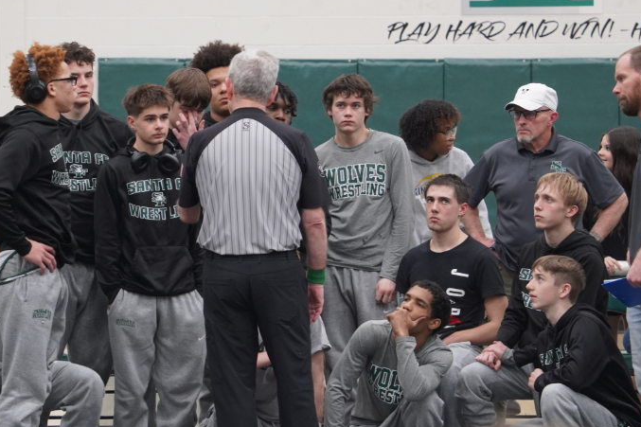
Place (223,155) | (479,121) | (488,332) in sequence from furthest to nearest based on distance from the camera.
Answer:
(479,121) > (488,332) > (223,155)

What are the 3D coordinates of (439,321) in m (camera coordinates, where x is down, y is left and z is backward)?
(0.47, -0.52, -8.01)

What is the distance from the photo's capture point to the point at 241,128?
708 centimetres

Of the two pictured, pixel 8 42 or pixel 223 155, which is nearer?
pixel 223 155

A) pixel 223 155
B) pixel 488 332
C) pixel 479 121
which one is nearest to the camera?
pixel 223 155

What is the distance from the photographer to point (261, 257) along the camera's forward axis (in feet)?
23.1

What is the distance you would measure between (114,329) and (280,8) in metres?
8.32

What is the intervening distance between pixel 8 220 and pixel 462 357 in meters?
2.16

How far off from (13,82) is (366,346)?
74.5 inches

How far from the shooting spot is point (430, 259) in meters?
8.50

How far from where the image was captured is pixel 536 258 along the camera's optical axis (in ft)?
27.3

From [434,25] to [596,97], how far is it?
1523 millimetres

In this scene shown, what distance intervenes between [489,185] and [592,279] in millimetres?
1640

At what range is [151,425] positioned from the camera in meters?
8.47

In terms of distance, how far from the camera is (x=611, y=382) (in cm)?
761

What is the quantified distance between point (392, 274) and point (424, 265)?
236 millimetres

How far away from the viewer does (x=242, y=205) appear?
7.05 metres

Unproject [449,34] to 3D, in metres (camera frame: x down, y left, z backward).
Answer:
(-1.54, -1.11, -15.93)

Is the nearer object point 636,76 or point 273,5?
point 636,76

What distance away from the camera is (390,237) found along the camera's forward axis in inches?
347

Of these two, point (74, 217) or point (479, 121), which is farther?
point (479, 121)

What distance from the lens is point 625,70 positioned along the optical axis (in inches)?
310

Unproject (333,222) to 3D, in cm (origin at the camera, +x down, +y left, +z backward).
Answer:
(5, -6, -899)
